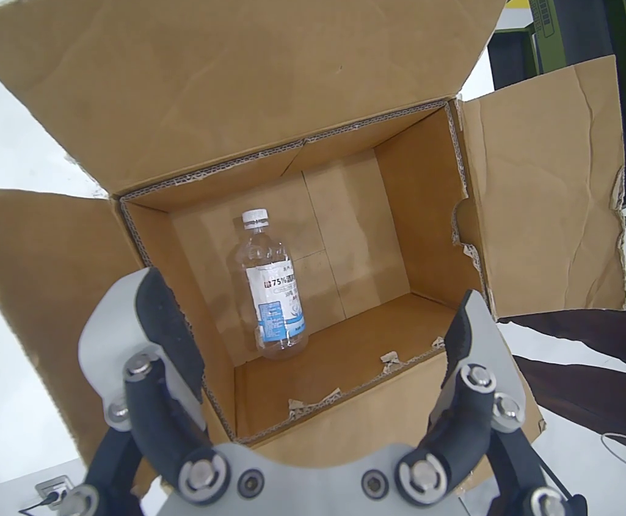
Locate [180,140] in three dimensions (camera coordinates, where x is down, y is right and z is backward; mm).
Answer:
(-78, -88, -196)

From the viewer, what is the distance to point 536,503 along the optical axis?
0.06m

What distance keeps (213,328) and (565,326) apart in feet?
3.67

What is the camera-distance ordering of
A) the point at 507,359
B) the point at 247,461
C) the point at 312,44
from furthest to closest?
the point at 312,44 > the point at 507,359 > the point at 247,461

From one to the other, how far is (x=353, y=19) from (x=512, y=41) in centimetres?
136.2

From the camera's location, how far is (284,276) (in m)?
0.34

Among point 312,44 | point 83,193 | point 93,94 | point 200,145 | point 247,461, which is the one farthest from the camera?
point 83,193

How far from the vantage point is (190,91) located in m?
0.17

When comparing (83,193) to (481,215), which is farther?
(83,193)

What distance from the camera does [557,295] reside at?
0.29 m

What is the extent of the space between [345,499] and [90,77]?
0.649 feet

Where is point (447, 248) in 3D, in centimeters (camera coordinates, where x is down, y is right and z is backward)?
(-1.2, 15.8, -34.0)

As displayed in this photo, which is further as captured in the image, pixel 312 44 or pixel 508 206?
pixel 508 206

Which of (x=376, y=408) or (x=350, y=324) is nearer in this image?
(x=376, y=408)

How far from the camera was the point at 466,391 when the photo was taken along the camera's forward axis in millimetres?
79

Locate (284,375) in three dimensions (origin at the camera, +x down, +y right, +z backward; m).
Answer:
(0.138, -0.034, -0.336)

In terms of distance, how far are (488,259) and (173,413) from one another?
32.3cm

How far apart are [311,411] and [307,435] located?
2.0 centimetres

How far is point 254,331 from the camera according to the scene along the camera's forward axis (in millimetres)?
396

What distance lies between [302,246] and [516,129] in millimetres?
268

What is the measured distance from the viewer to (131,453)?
0.252ft

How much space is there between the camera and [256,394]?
0.32 meters

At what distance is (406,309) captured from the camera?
40.3cm
